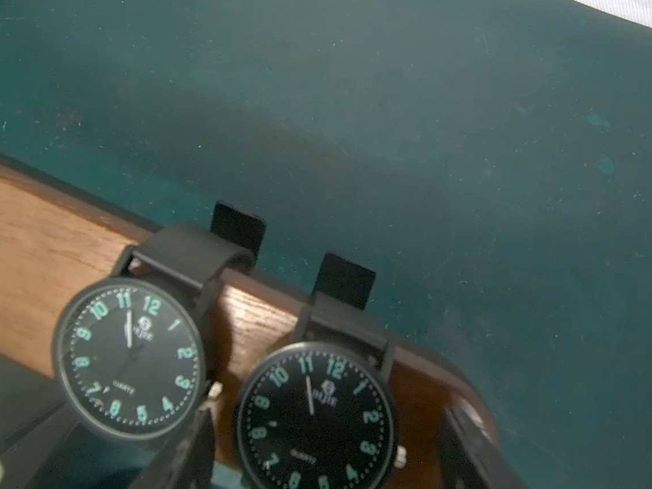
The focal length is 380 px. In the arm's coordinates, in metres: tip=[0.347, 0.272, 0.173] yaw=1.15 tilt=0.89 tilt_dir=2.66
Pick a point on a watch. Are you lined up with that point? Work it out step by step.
Watch: pixel (317, 431)
Spot straight below the gripper: (323, 433)
Error right in the picture ≈ -0.001 m
Error up in the picture ≈ 0.001 m
Picture right, in the arm's axes = (cos(yaw), sin(yaw)) = (cos(1.15), sin(1.15)) = (0.408, 0.913)
Picture up, in the arm's axes = (-sin(yaw), cos(yaw)) = (-0.913, 0.408)
Move = error right × picture right + error up × picture up = -0.001 × (0.408, 0.913) + 0.001 × (-0.913, 0.408) = (-0.001, -0.001) m
Target = tip + move = (0.347, 0.272) + (-0.001, -0.001) = (0.346, 0.271) m
Distance to move = √((-0.001)² + (-0.001)²) = 0.001 m
Lined up (within 0.02 m)? 0.001 < 0.02, so yes
